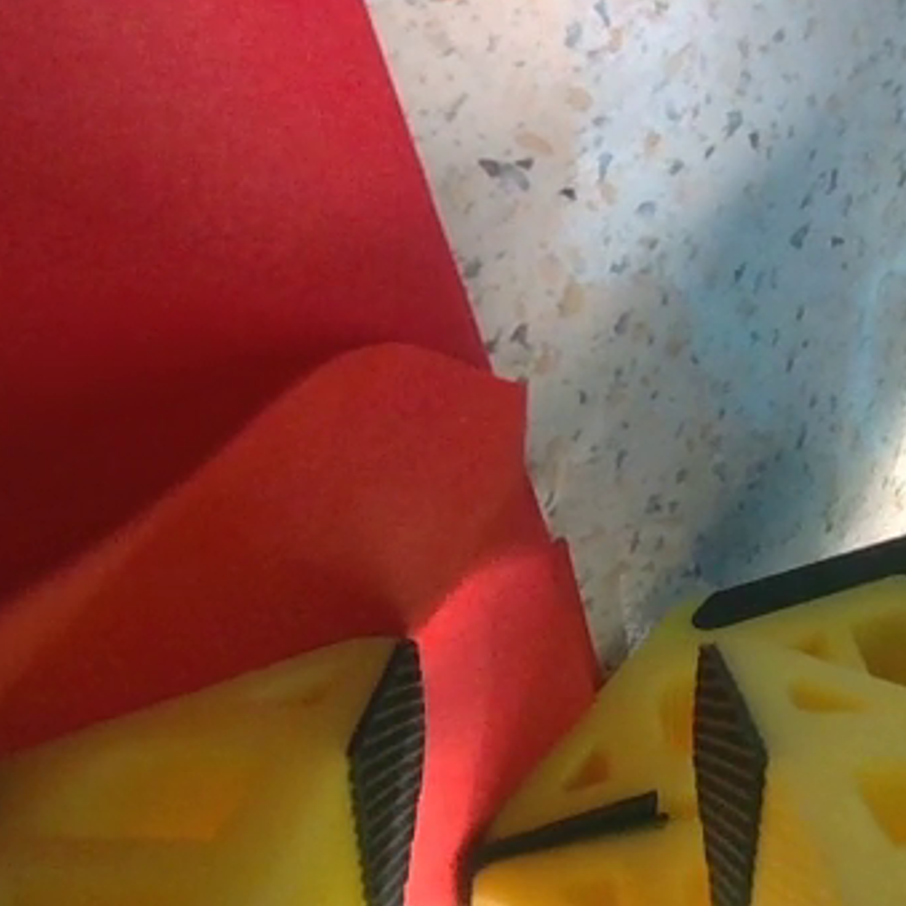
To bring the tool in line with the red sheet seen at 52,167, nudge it left.
